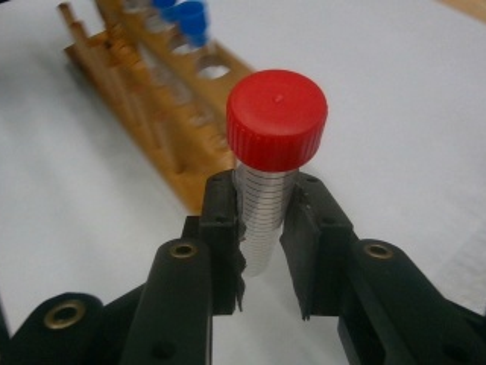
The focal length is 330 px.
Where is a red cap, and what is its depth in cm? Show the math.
Pixel: (277, 105)
Endpoints: (277, 70), (277, 171)
Size in the image = 171 - 70 = 101 px
Physical size ≈ 1.9 cm
Distance from the camera = focal length * physical size / size in the image = 330 * 1.9 / 101 = 6.2 cm
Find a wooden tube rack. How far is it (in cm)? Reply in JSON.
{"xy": [158, 122], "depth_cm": 19.5}
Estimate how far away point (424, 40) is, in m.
0.335
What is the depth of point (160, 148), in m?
0.251
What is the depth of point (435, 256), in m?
0.214
